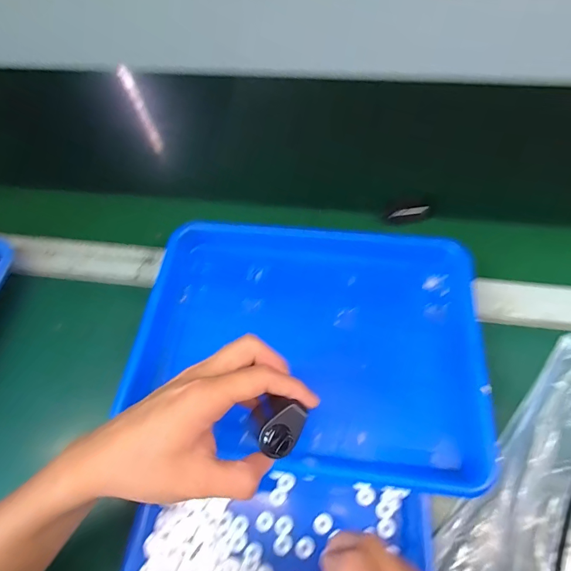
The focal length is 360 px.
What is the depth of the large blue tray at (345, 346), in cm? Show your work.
Opposite edges: (114, 396), (496, 457)
Real size ≈ 40.2 cm
Size in the image = √((496 − 114)² + (457 − 396)²) = 387 px
Distance = focal length × real size ÷ size in the image = 360 × 40.2 ÷ 387 = 37.4 cm
